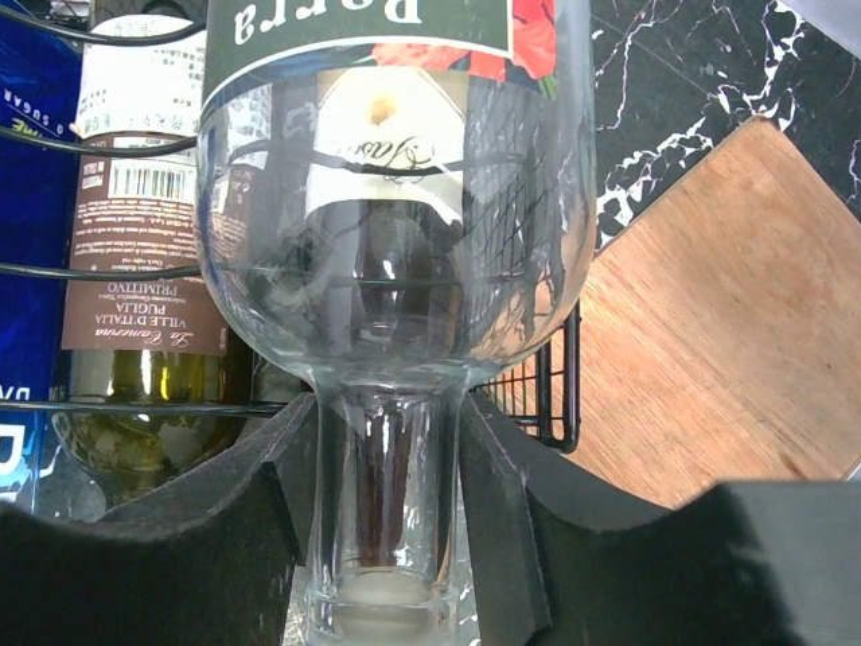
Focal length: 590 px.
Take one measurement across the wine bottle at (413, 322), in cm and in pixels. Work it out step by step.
Real size ≈ 6.9 cm
Edges: (228, 322), (563, 322)
Size in pixels = 563 - 228 = 335 px
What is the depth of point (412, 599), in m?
0.120
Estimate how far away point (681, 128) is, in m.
0.328
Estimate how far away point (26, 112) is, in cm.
23.7
